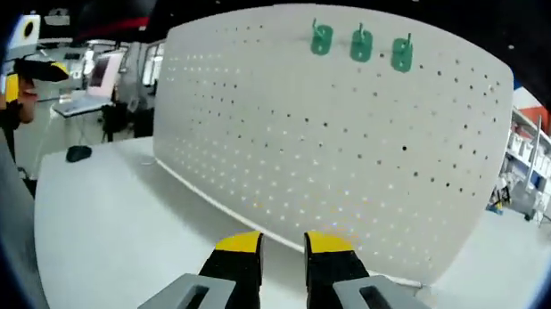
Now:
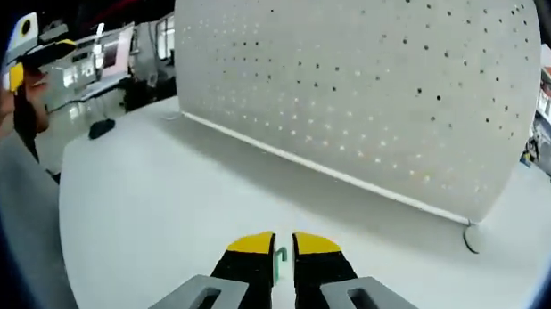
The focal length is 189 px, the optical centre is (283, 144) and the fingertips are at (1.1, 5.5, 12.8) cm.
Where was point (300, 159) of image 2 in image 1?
[264, 230]
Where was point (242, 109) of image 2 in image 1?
[213, 165]
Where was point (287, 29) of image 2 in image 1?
[266, 94]
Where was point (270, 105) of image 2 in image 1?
[241, 165]
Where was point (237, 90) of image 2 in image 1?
[212, 146]
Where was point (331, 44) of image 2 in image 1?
[303, 113]
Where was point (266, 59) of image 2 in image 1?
[242, 122]
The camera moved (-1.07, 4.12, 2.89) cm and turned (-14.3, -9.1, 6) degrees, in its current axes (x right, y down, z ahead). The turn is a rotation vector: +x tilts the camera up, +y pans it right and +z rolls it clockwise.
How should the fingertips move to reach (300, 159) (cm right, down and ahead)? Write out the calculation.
In image 1: (264, 230)
Lens distortion: too large to triangulate
Depth ≈ 29.8 cm
Right of the camera = (x - centre x) × depth / focal length = (300 - 283) × 29.8 / 189 = 2.7 cm
Down from the camera = (y - centre y) × depth / focal length = (159 - 144) × 29.8 / 189 = 2.4 cm
From the fingertips = (right, down, depth) - fingertips = (2.7, 2.4, 29.8) - (1.1, 5.5, 12.8) = (1.6, -3.1, 17.0) cm
If I closed now, would that point be between the fingertips? no
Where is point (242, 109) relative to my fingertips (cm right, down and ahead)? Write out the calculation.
In image 1: (213, 165)
Lens distortion: too large to triangulate
Depth ≈ 32.7 cm
Right of the camera ≈ -7.3 cm
Down from the camera ≈ -6.3 cm
From the fingertips = (right, down, depth) - fingertips = (-7.3, -6.3, 32.7) - (1.1, 5.5, 12.8) = (-8.4, -11.8, 19.9) cm
If I closed now, would that point be between the fingertips? no
